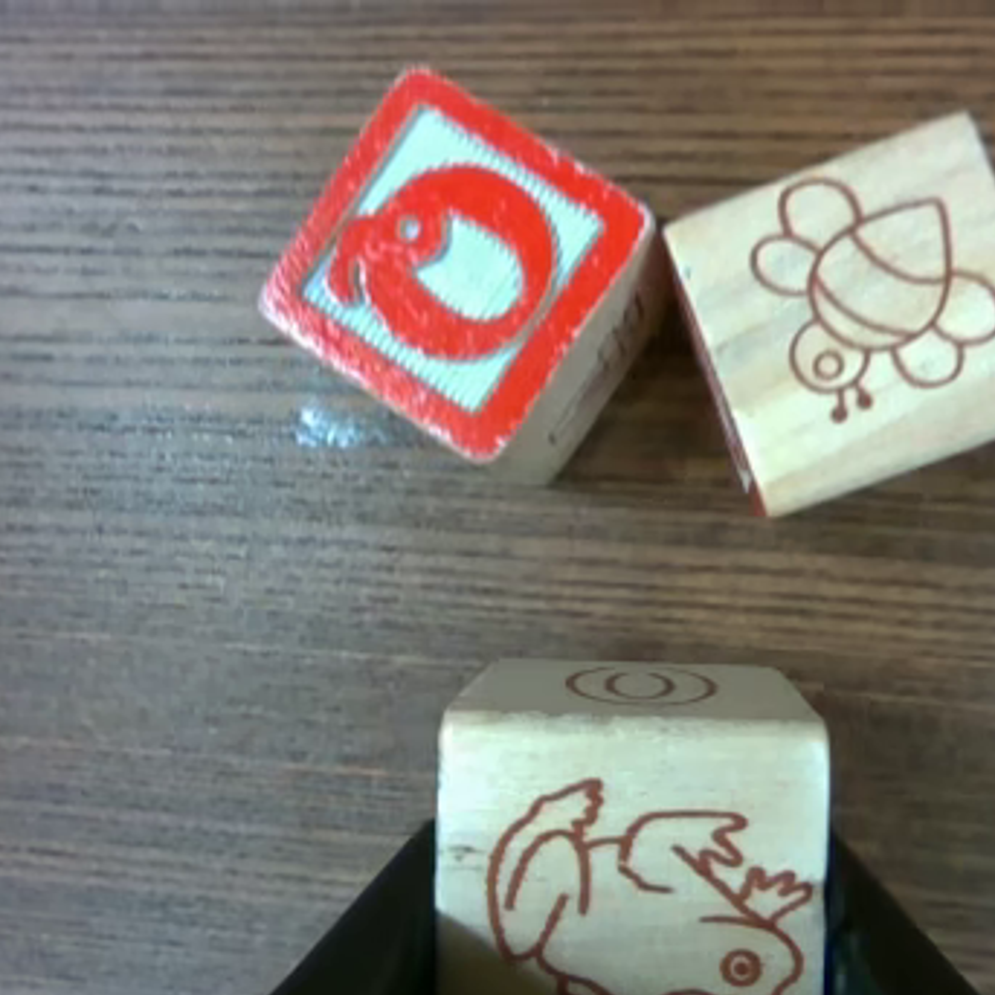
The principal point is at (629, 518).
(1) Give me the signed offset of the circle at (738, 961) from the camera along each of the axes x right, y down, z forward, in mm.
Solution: (9, 35, 73)
